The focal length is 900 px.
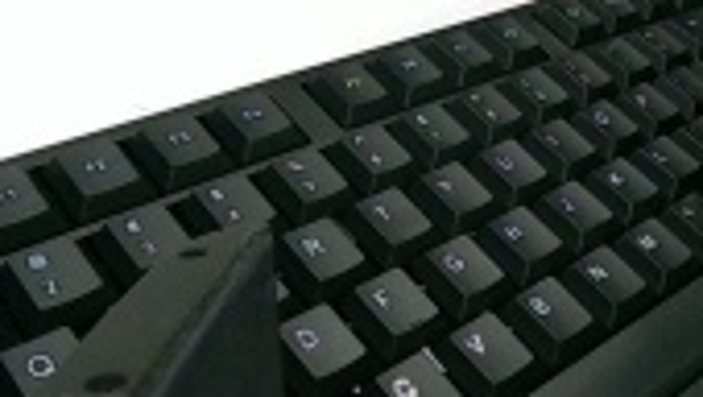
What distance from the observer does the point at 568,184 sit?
21.7 cm

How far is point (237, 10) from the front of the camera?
0.286 m

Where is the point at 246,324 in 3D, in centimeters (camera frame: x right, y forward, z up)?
(-1.0, 9.1, -1.2)

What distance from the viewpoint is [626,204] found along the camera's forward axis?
0.706ft

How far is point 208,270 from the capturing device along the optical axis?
0.090 metres

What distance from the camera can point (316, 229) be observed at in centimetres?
19.5

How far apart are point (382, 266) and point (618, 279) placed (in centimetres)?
5.3

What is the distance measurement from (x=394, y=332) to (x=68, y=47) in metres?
0.137

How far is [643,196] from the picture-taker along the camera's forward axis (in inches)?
8.58

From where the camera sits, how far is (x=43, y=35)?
0.264 metres

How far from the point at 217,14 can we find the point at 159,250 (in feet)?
0.392

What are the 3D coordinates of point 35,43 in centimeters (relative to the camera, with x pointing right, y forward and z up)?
(-8.4, 26.0, 4.2)

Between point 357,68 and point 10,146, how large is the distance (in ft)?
0.281

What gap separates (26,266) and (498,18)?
0.491 ft

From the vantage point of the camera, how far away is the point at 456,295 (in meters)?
0.188

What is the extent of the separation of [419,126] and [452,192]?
2.3 centimetres

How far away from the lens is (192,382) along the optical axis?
0.077 metres

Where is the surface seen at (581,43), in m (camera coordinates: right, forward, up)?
(0.071, 0.269, 0.048)
